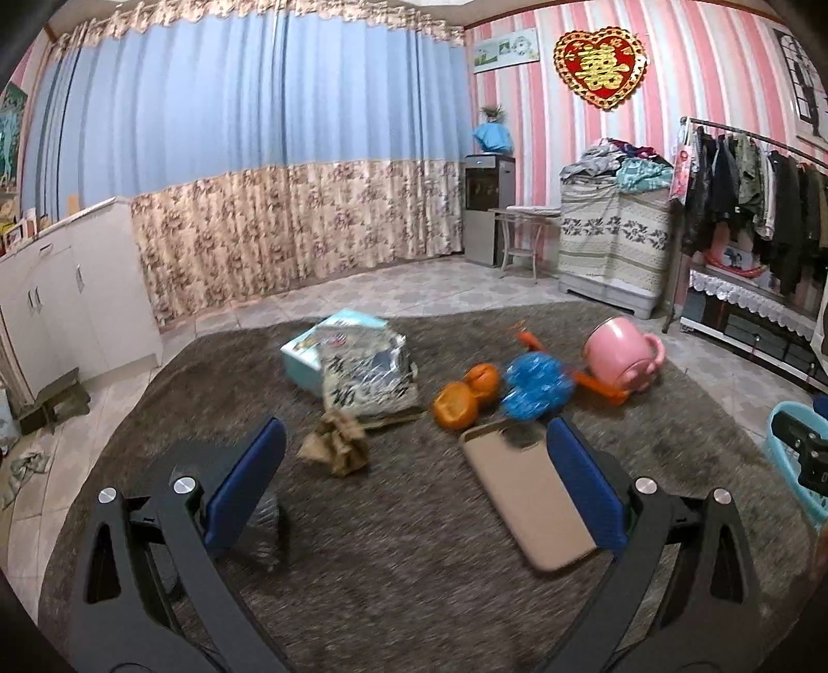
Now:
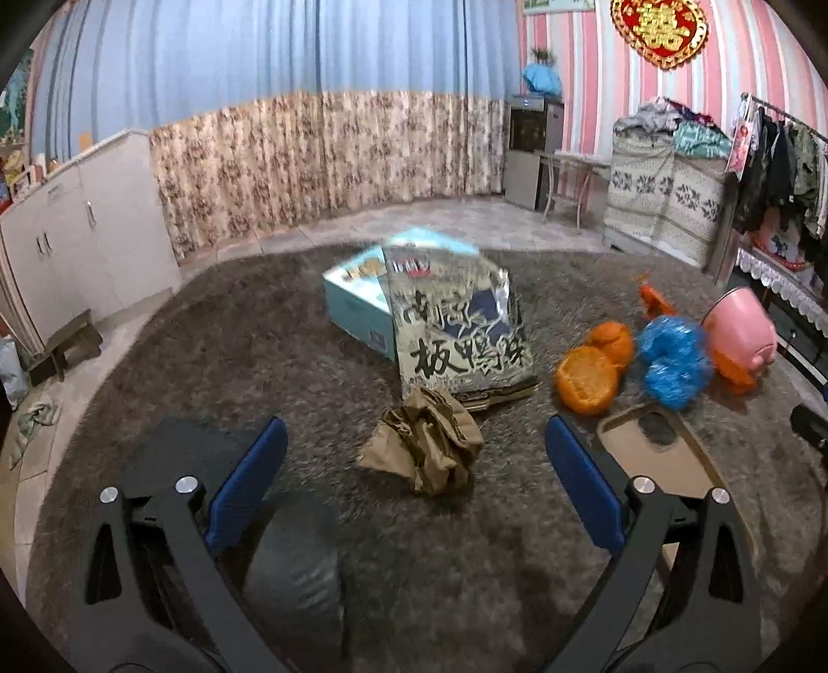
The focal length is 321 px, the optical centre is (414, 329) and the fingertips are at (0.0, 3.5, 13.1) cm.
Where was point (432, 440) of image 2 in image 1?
[338, 439]
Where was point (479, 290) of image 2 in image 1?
[380, 351]
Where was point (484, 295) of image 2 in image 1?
[383, 355]
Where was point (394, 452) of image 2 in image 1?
[318, 448]
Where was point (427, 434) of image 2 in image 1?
[336, 437]
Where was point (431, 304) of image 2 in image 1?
[345, 362]
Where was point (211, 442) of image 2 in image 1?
[210, 453]
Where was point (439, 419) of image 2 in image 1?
[340, 426]
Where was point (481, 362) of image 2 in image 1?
[376, 397]
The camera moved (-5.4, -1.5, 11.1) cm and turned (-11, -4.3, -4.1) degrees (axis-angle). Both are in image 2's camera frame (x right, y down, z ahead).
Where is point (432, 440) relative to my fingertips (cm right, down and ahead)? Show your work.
Same point in image 1: (338, 439)
Lens distortion: too large to triangulate
Estimated depth ≈ 13.9 cm
Right of the camera ≈ 0.8 cm
Down from the camera ≈ 5.0 cm
Offset = (right, down, depth) − fingertips = (0.8, 5.0, 13.9) − (0.0, 3.5, 13.1) = (0.8, 1.5, 0.8) cm
Would closing now pinch that exact spot? maybe
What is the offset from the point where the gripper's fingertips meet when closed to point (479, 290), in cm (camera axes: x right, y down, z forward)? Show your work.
Same point in image 1: (380, 351)
Lens distortion: small
With the camera's turn undone = (380, 351) rotated by (11, 4.3, 4.1) degrees = (405, 288)
Parallax in x = 405 − 479 = -74 px
Pixels from centre = 405 − 414 = -9 px
Depth = (focal length × move right − pixels from centre × move ahead) ÷ parallax = (321 × (-5.4) − (-9) × 11.1) ÷ (-74) = (-1733.4 − (-99.9)) ÷ (-74) = -1633.5 ÷ (-74) = 22.1 cm
Right of the camera = (x − centre x) × depth ÷ focal length = (479 − 414) × 22.1 ÷ 321 = 4.5 cm
Down from the camera = (y − centre y) × depth ÷ focal length = (290 − 329) × 22.1 ÷ 321 = -2.7 cm
Offset = (right, down, depth) − fingertips = (4.5, -2.7, 22.1) − (0.0, 3.5, 13.1) = (4.5, -6.2, 9.0) cm
Would closing now pinch that exact spot? no
